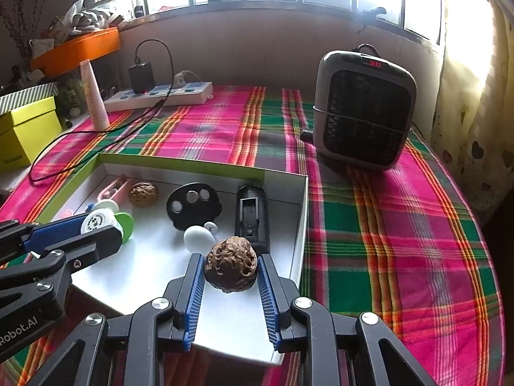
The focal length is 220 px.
Would a finger opening of 5.4 cm be wide enough for the walnut @ (x=231, y=263)?
[1] Yes
[2] No
1

In image coordinates, is the walnut @ (x=231, y=263) located right or left of the box @ (x=134, y=276)?
[1] left
[2] right
2

The box @ (x=134, y=276) stays put while the walnut @ (x=231, y=263) is moved to it. Is that move closer to the camera or farther from the camera?
[1] farther
[2] closer
1

